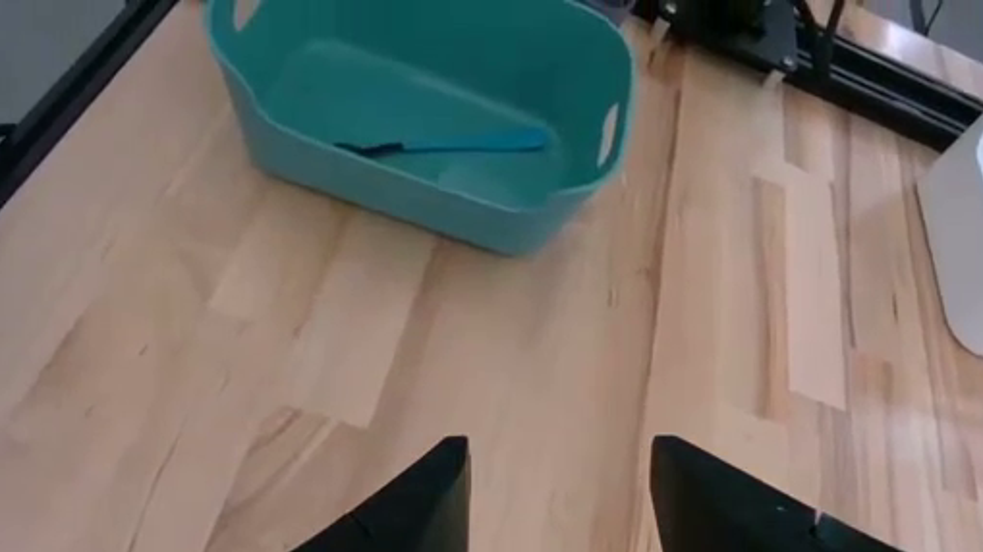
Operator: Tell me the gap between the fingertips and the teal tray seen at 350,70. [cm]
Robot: 36
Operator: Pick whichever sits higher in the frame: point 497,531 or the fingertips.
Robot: the fingertips
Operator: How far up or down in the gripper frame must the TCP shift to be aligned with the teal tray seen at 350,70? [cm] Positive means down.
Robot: -8
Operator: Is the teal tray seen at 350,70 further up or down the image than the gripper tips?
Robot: up
